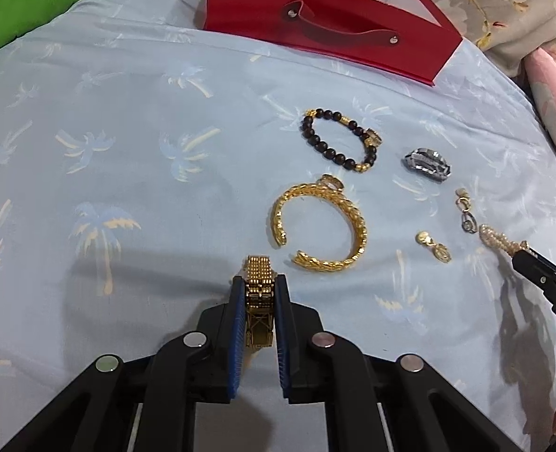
<question>Estimate the distance between the camera and the small gold earring at (x=433, y=247). Report lengths in inches. Answer in a sentence.</question>
<answer>The estimated depth of the small gold earring at (x=433, y=247) from the camera is 7.6 inches.</answer>
<question>So how far away from us is the surface at (x=310, y=175) in this picture (inches)? Answer in a sentence.</question>
<answer>In this image, the depth of the surface at (x=310, y=175) is roughly 7.9 inches.</answer>
<question>Assess if the gold metal link watch at (x=259, y=303) is at a larger distance from the camera than the strap handle at (x=331, y=35). Write 1 for yes and 0 for no.</question>
<answer>0</answer>
<question>How much distance separates the camera from the surface at (x=88, y=359) (inches)? Answer in a sentence.</question>
<answer>From the viewpoint of this photo, the surface at (x=88, y=359) is 4.3 inches away.</answer>
<question>Based on this photo, what's the distance between the strap handle at (x=331, y=35) and the gold metal link watch at (x=259, y=303) (inches)? Answer in a sentence.</question>
<answer>The estimated distance from the gold metal link watch at (x=259, y=303) to the strap handle at (x=331, y=35) is 11.0 inches.</answer>
<question>Report the depth value at the surface at (x=442, y=255). Report lengths in inches. Answer in a sentence.</question>
<answer>The surface at (x=442, y=255) appears at a camera distance of 7.5 inches.</answer>
<question>Using depth, how far is the surface at (x=147, y=404) from the small gold earring at (x=433, y=247) (inches)? Reply in plain English.</question>
<answer>Straight-line distance, the surface at (x=147, y=404) to the small gold earring at (x=433, y=247): 8.0 inches.</answer>
<question>Quick one: depth of the surface at (x=445, y=275) (inches)? Answer in a sentence.</question>
<answer>The surface at (x=445, y=275) sits 7.2 inches from the camera.</answer>
